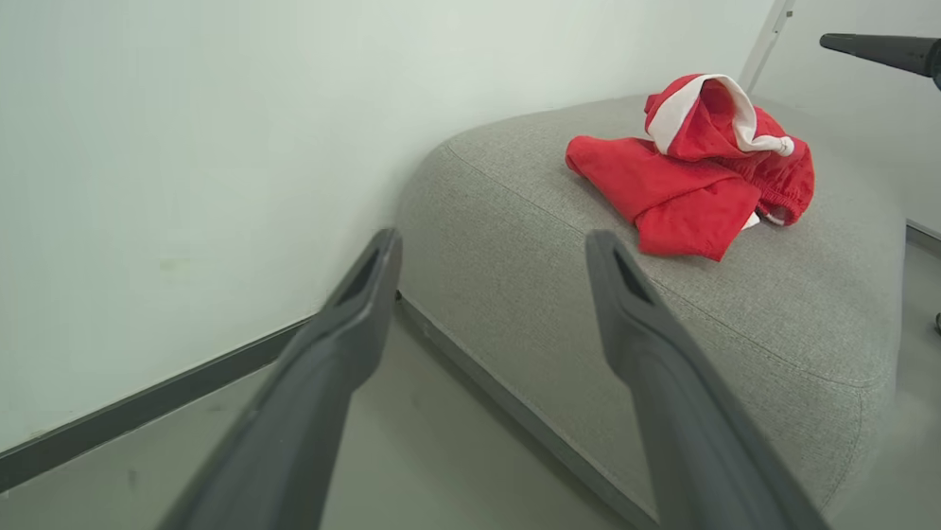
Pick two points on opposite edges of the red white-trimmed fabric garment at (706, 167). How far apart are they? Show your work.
Physical span ~ 17.7 cm
Edge pixels: (623, 215), (779, 126)
Apparent span = sqrt((779 - 623)**2 + (215 - 126)**2) = 180 px
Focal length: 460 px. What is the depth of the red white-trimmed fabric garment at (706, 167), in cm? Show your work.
Distance = focal length * physical span / apparent span = 460 * 17.7 / 180 = 45.2 cm
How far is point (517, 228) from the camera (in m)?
0.49
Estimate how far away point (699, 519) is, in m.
0.07
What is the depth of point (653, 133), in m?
0.45
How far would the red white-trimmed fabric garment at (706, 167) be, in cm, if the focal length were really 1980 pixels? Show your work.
Distance = focal length * physical span / apparent span = 1980 * 17.7 / 180 = 194.7 cm
